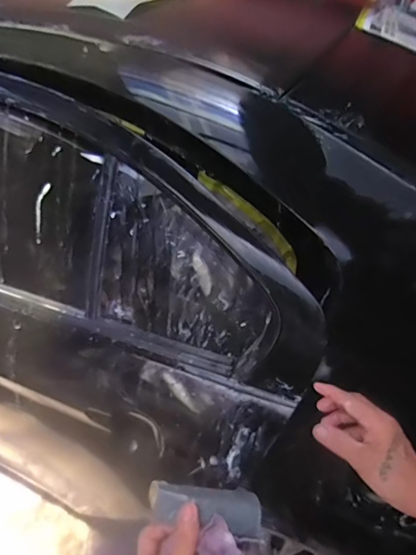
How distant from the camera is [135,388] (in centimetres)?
71.2

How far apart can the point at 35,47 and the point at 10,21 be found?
0.12 metres

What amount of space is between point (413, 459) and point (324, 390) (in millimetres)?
116

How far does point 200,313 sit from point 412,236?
1.072 feet

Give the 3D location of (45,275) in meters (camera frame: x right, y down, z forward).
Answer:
(-0.283, -0.004, 0.762)

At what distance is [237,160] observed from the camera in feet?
2.23

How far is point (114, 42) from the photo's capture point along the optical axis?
0.73 metres

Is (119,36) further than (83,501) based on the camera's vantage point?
No

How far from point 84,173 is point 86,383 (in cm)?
35.0

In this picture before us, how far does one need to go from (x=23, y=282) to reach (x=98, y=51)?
1.355ft

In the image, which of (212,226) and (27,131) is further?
(27,131)

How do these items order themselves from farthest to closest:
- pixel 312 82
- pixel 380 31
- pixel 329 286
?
1. pixel 312 82
2. pixel 380 31
3. pixel 329 286

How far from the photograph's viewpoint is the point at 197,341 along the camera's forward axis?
0.67m

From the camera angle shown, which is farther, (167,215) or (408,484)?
(167,215)

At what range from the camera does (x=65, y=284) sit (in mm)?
747

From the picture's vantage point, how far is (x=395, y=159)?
0.65 m

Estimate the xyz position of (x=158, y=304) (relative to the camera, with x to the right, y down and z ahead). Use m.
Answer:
(-0.076, 0.041, 0.672)

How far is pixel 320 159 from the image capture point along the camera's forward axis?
658mm

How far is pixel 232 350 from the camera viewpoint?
64.5 cm

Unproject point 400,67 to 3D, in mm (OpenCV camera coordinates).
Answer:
(476, -517, 1085)

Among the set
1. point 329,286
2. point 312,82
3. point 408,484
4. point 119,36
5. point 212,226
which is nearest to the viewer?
point 408,484

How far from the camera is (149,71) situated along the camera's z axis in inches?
28.75

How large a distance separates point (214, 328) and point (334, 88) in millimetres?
949
